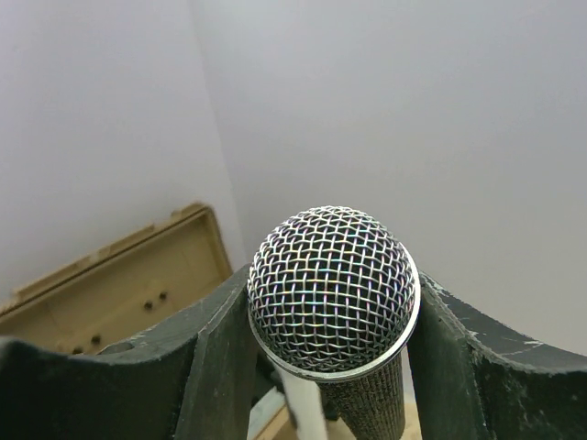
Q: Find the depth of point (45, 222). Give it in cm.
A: 62.5
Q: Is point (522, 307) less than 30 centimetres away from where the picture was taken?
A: No
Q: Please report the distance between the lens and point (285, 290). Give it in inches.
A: 4.1
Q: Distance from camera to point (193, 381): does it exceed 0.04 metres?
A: Yes
